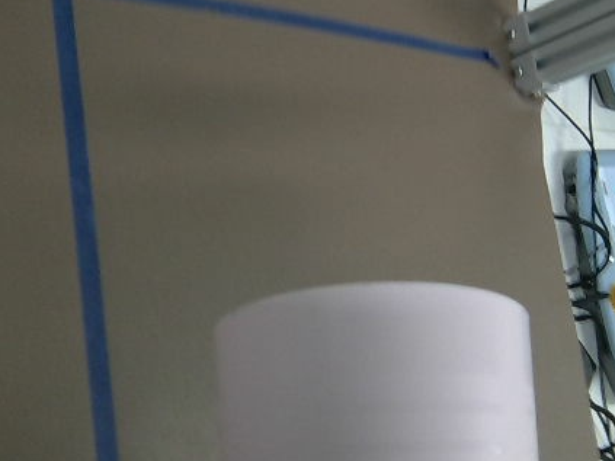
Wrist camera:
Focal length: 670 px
Looking at this photo, what's the depth of the point at 524,181? Give it in centimetres. -> 54.8 cm.
I'd like the distance from the camera to the point at 227,76. Give it in centimetres. -> 38.2 cm.
Which is the far one, the point at 212,352 or the point at 332,421? -> The point at 212,352.
Measure the straight-line distance from the point at 90,374 to the point at 227,76. Give it in centimetres. -> 17.8 cm.
What's the camera depth reading for the point at 205,330? Give it in centimetres. -> 34.6 cm.
How far back from the lens is the point at 90,374? Give it in centimetres. -> 30.7 cm.
